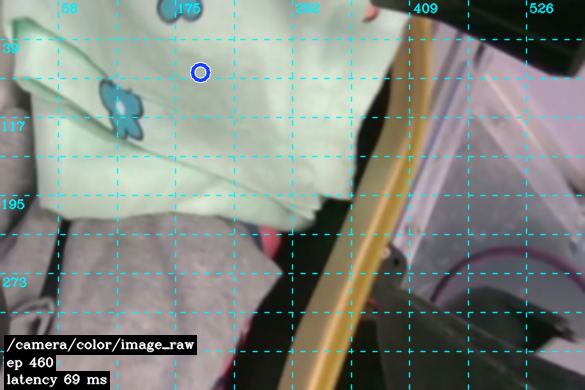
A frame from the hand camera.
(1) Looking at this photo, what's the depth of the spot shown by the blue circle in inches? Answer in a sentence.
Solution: The distance from the camera to the spot shown by the blue circle is 10.2 inches.
